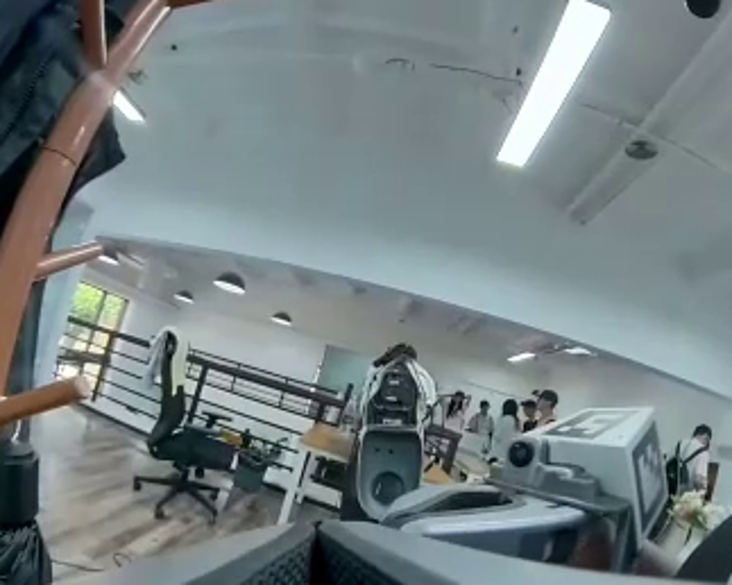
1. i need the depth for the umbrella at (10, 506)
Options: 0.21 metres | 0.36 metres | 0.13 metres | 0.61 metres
0.13 metres
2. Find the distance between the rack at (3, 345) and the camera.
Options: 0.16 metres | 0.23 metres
0.16 metres
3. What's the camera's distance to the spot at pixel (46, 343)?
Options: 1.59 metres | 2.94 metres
2.94 metres
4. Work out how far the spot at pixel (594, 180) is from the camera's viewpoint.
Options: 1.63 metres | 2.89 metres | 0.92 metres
2.89 metres
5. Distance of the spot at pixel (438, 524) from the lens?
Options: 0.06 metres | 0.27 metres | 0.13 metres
0.13 metres
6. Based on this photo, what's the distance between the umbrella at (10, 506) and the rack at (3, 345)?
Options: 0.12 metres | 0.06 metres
0.12 metres
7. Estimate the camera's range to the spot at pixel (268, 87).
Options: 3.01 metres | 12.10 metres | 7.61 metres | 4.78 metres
3.01 metres
